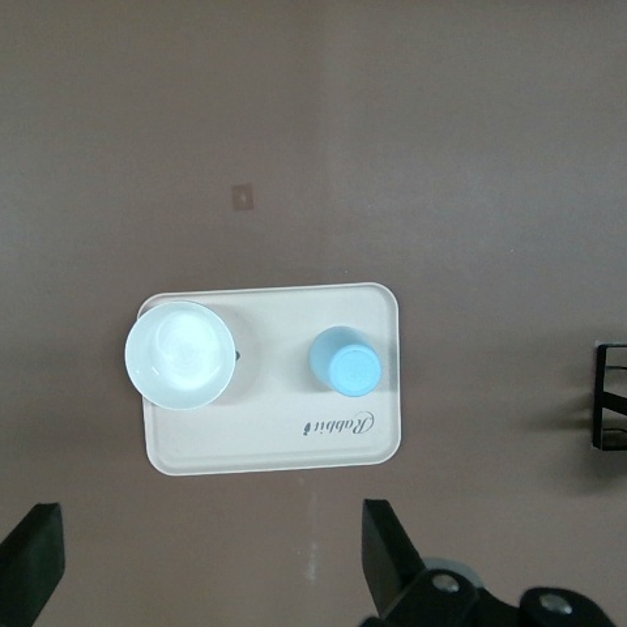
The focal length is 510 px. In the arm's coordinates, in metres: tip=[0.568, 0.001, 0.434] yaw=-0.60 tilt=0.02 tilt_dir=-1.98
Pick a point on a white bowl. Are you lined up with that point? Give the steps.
White bowl: at (180, 355)
Spot straight below the gripper: (237, 330)
Offset right in the image ≈ -0.065 m
Offset up in the image ≈ -0.025 m
Image right, in the arm's axes = (cos(yaw), sin(yaw)) = (cos(-0.60), sin(-0.60)) = (0.825, -0.565)
Image up, in the arm's axes = (-sin(yaw), cos(yaw)) = (0.565, 0.825)
Move = offset right · image right + offset up · image up = -0.065 · (0.825, -0.565) + (-0.025) · (0.565, 0.825) = (-0.068, 0.016) m
New position = tip + move = (0.568, 0.001) + (-0.068, 0.016) = (0.500, 0.017) m
Distance to move = √((-0.068)² + 0.016²) = 0.070 m
Lined up (within 0.02 m)? 0.070 ≥ 0.02, so no
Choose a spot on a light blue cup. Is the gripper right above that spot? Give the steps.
Light blue cup: at (345, 365)
Spot straight below the gripper: (237, 330)
Offset right in the image ≈ 0.108 m
Offset up in the image ≈ -0.023 m
Image right, in the arm's axes = (cos(yaw), sin(yaw)) = (cos(-0.60), sin(-0.60)) = (0.825, -0.565)
Image up, in the arm's axes = (-sin(yaw), cos(yaw)) = (0.565, 0.825)
Move = offset right · image right + offset up · image up = 0.108 · (0.825, -0.565) + (-0.023) · (0.565, 0.825) = (0.076, -0.080) m
New position = tip + move = (0.568, 0.001) + (0.076, -0.080) = (0.644, -0.079) m
Distance to move = √(0.076² + (-0.080)²) = 0.110 m
Lined up (within 0.02 m)? 0.110 ≥ 0.02, so no
